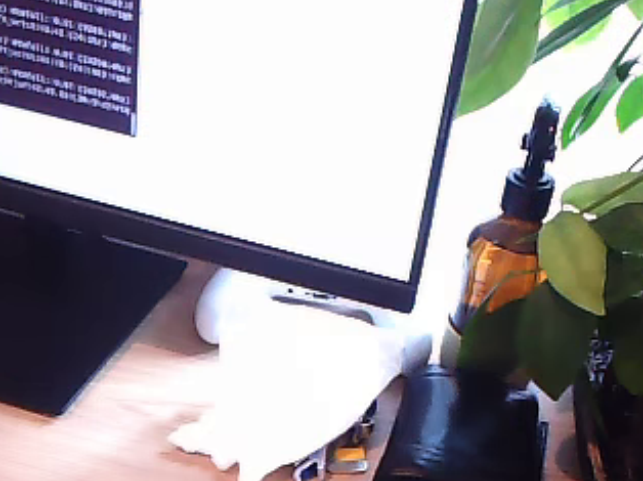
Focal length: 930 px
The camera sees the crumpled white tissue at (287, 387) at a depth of 53.2 cm.
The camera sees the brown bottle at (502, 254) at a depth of 54.6 cm.
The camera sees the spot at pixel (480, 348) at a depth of 56.3 cm.
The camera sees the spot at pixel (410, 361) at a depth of 58.5 cm.
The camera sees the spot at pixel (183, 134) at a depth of 47.9 cm.
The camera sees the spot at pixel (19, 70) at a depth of 49.3 cm.
